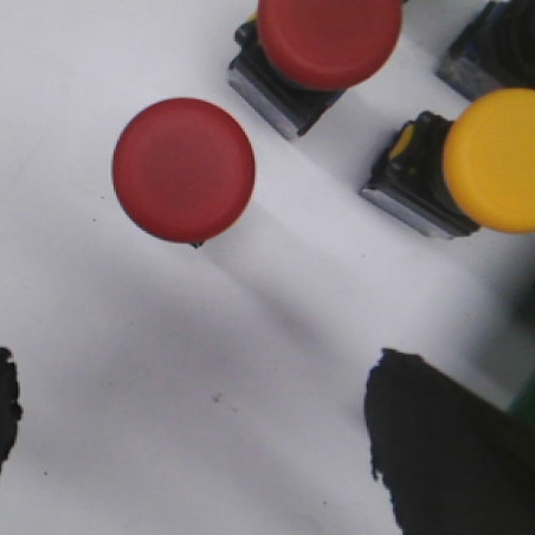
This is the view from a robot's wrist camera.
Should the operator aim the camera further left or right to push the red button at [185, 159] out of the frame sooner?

right

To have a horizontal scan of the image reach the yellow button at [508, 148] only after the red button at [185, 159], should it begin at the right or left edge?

left

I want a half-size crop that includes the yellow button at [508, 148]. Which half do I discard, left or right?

left

